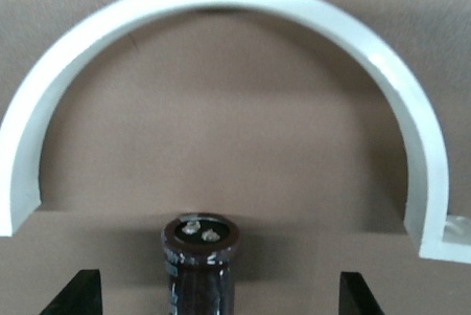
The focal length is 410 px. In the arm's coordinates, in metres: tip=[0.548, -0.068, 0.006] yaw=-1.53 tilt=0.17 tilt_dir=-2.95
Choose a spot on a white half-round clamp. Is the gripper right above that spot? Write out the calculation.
White half-round clamp: at (441, 235)
Where the gripper would land: (220, 293)
Error right in the image ~ 0.080 m
Error up in the image ~ 0.030 m
Image right, in the arm's axes = (cos(yaw), sin(yaw)) = (cos(-1.53), sin(-1.53)) = (0.041, -0.999)
Image up, in the arm's axes = (-sin(yaw), cos(yaw)) = (0.999, 0.041)
Move = error right * image right + error up * image up = 0.080 * (0.041, -0.999) + 0.030 * (0.999, 0.041) = (0.033, -0.079) m
New position = tip + move = (0.548, -0.068) + (0.033, -0.079) = (0.581, -0.147) m
Distance to move = sqrt(0.033**2 + (-0.079)**2) = 0.086 m
Lined up (within 0.02 m)? 0.086 >= 0.02, so no
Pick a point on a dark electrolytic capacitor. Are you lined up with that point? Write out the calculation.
Dark electrolytic capacitor: at (198, 241)
Where the gripper would land: (220, 293)
Error right in the image ~ -0.007 m
Error up in the image ~ 0.026 m
Image right, in the arm's axes = (cos(yaw), sin(yaw)) = (cos(-1.53), sin(-1.53)) = (0.041, -0.999)
Image up, in the arm's axes = (-sin(yaw), cos(yaw)) = (0.999, 0.041)
Move = error right * image right + error up * image up = -0.007 * (0.041, -0.999) + 0.026 * (0.999, 0.041) = (0.026, 0.008) m
New position = tip + move = (0.548, -0.068) + (0.026, 0.008) = (0.574, -0.060) m
Distance to move = sqrt(0.026**2 + 0.008**2) = 0.027 m
Lined up (within 0.02 m)? 0.027 >= 0.02, so no
